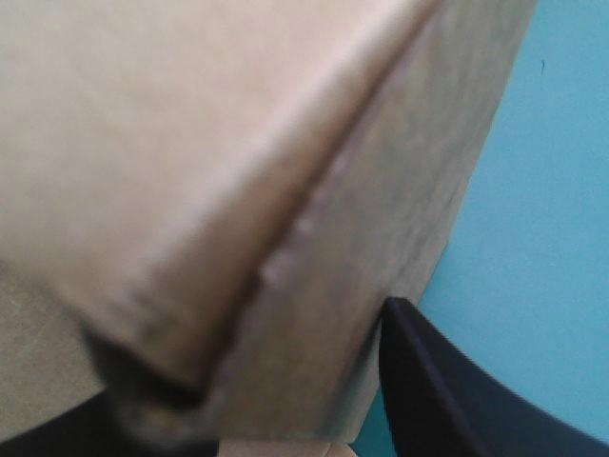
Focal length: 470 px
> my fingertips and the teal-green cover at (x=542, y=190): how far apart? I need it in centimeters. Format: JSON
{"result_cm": 15.7}
